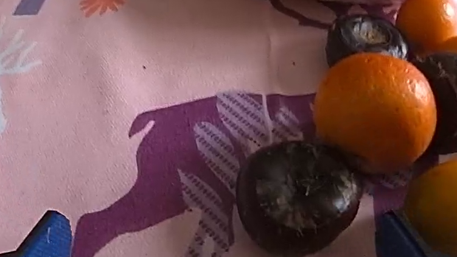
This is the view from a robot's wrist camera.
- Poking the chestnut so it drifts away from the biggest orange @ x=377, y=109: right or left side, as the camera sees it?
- Right.
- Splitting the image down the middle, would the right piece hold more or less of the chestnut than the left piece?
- More.
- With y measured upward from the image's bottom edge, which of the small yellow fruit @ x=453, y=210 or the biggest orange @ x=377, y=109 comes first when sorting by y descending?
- The biggest orange.
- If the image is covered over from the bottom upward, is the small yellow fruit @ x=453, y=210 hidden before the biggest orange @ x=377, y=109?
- Yes.
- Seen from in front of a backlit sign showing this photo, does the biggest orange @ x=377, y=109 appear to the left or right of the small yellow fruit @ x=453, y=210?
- Left.
